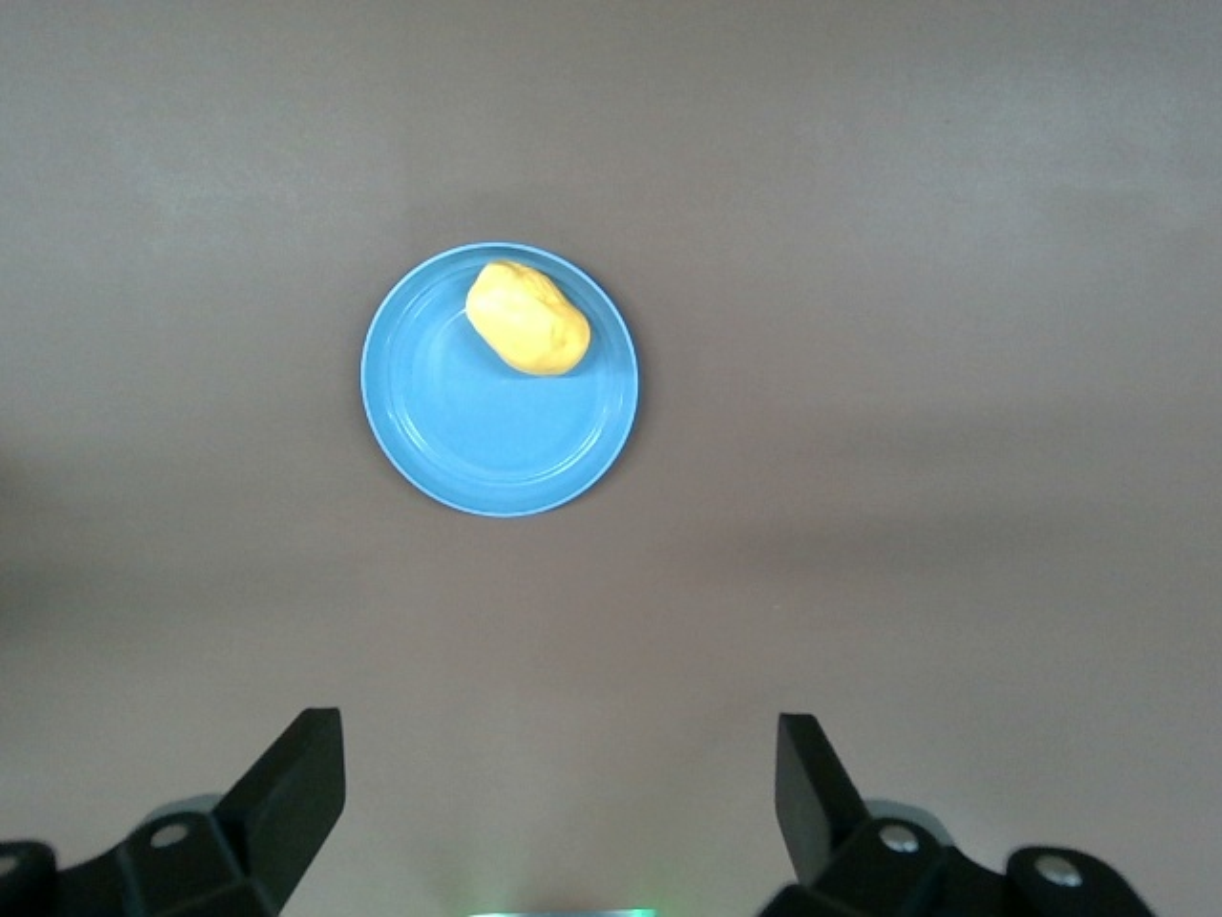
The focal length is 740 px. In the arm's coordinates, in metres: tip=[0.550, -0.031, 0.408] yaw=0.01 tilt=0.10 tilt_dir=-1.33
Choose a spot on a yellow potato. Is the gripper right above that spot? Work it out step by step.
Yellow potato: at (520, 314)
Where the gripper would land: (582, 425)
Offset right in the image: about -0.039 m
Offset up in the image: about 0.083 m
Image right, in the arm's axes = (cos(yaw), sin(yaw)) = (cos(0.01), sin(0.01)) = (1.000, 0.010)
Image up, in the arm's axes = (-sin(yaw), cos(yaw)) = (-0.010, 1.000)
Move = offset right * image right + offset up * image up = -0.039 * (1.000, 0.010) + 0.083 * (-0.010, 1.000) = (-0.040, 0.083) m
New position = tip + move = (0.550, -0.031) + (-0.040, 0.083) = (0.510, 0.052) m
Distance to move = sqrt((-0.040)^2 + 0.083^2) = 0.092 m
Lined up (within 0.02 m)? 0.092 >= 0.02, so no
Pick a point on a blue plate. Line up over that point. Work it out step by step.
Blue plate: at (499, 440)
Where the gripper would land: (582, 425)
Offset right in the image: about -0.063 m
Offset up in the image: about -0.011 m
Image right, in the arm's axes = (cos(yaw), sin(yaw)) = (cos(0.01), sin(0.01)) = (1.000, 0.010)
Image up, in the arm's axes = (-sin(yaw), cos(yaw)) = (-0.010, 1.000)
Move = offset right * image right + offset up * image up = -0.063 * (1.000, 0.010) + (-0.011) * (-0.010, 1.000) = (-0.063, -0.012) m
New position = tip + move = (0.550, -0.031) + (-0.063, -0.012) = (0.487, -0.043) m
Distance to move = sqrt((-0.063)^2 + (-0.012)^2) = 0.064 m
Lined up before moving (within 0.02 m)? 0.064 >= 0.02, so no
